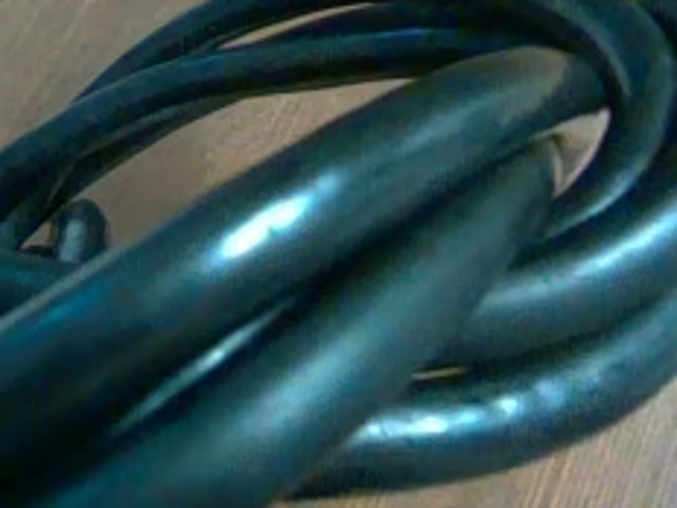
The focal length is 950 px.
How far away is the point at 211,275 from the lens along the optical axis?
0.220ft

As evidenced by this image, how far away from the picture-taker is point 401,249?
2.99 inches

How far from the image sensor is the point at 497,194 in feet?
0.267

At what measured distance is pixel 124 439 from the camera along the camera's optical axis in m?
0.065

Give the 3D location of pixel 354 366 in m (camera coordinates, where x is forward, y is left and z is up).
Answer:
(0.072, -0.001, -0.008)

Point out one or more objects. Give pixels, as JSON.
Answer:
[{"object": "coiled cables", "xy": [161, 302]}]

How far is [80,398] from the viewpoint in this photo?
6.3 cm

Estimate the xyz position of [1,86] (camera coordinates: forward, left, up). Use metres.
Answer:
(0.415, 0.155, 0.077)

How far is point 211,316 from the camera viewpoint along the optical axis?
68 millimetres

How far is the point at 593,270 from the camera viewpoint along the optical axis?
0.291ft

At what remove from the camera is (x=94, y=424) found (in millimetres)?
65
